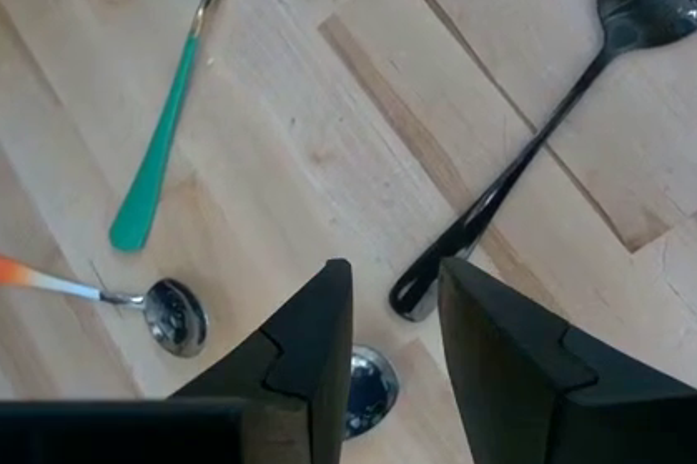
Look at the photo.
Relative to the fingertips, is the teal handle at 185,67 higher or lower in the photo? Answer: higher
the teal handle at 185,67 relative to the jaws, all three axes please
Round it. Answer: left by 9 cm, up by 2 cm and forward by 17 cm
